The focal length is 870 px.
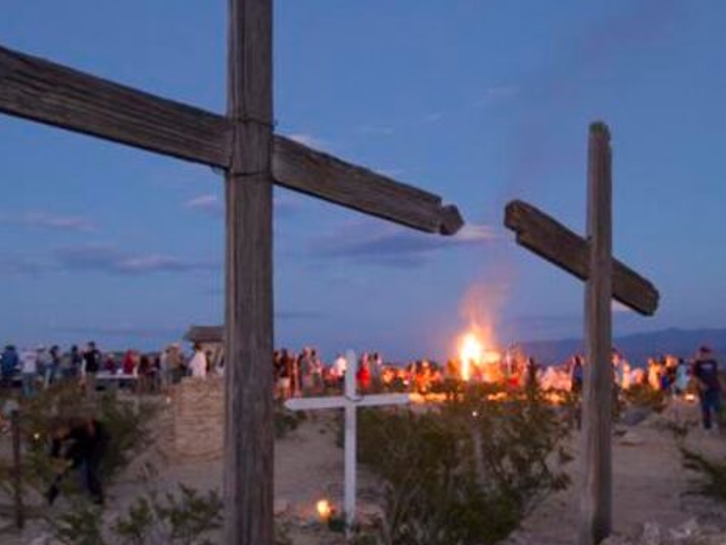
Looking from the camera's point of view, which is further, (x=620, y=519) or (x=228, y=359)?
(x=620, y=519)

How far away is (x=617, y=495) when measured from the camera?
1248 centimetres

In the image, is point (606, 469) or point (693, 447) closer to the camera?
point (606, 469)

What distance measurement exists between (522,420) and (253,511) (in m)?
9.56

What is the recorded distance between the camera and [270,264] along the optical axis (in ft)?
13.2

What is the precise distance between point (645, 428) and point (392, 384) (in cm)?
760

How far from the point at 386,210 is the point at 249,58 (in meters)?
1.06

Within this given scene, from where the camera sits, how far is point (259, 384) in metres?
3.95

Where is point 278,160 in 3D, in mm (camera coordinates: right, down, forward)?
(-391, -524, 4045)

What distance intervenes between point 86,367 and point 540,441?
1628cm

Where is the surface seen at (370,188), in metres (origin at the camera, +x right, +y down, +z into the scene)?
(0.04, -0.44, 4.48)

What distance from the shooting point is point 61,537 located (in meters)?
8.59

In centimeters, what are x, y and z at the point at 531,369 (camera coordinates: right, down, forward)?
(518, 296, 2663)

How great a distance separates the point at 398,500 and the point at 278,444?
11.7m

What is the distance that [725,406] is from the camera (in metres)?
19.3

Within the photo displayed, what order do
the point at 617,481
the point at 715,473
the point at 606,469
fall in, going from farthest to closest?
the point at 617,481
the point at 715,473
the point at 606,469

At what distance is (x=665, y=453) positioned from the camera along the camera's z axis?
648 inches

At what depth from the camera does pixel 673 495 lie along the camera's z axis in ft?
40.2

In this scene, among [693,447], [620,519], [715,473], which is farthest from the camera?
[693,447]

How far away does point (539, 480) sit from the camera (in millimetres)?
10722

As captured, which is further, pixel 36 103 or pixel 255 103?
pixel 255 103

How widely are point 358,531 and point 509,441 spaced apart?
4.69 meters

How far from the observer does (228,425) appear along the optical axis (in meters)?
3.96
